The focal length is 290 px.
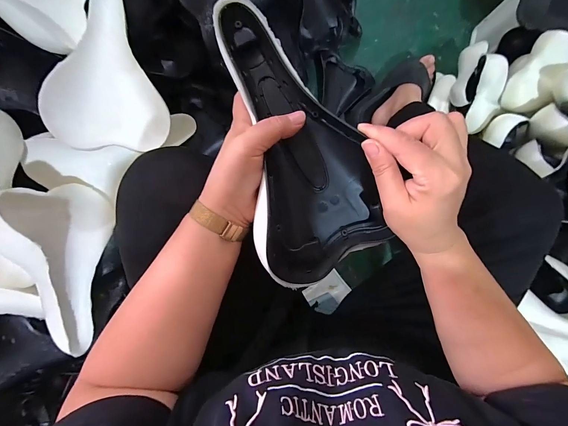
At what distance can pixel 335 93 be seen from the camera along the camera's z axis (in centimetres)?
73.4

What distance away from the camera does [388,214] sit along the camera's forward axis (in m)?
0.248

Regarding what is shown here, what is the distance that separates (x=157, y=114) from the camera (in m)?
0.440

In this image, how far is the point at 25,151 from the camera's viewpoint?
1.483 feet

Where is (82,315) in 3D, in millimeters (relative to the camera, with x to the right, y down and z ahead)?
(-318, 162, 473)

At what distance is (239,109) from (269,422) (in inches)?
10.27

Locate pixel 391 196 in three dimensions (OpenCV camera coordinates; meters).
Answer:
(0.092, -0.014, 0.237)

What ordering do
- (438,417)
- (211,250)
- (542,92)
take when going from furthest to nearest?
(542,92) > (211,250) > (438,417)

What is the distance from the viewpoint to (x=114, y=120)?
452 mm

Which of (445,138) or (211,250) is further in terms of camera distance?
(211,250)

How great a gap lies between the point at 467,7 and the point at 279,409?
3.403 ft

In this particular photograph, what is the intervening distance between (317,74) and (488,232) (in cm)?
56.4

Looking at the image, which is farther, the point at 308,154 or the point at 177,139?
the point at 177,139

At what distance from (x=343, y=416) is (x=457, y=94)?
25.00 inches

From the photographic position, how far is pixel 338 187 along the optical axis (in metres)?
0.285

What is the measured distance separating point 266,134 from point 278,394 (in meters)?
0.201

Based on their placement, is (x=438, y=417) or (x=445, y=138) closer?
(x=438, y=417)

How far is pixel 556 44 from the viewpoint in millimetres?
544

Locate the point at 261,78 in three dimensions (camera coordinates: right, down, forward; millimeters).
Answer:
(-20, -127, 271)

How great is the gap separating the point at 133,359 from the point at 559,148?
75.1 cm

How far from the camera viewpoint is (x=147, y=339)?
0.246 m

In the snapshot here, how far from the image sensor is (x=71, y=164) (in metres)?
0.485

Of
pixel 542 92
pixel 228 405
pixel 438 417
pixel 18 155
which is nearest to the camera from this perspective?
pixel 438 417
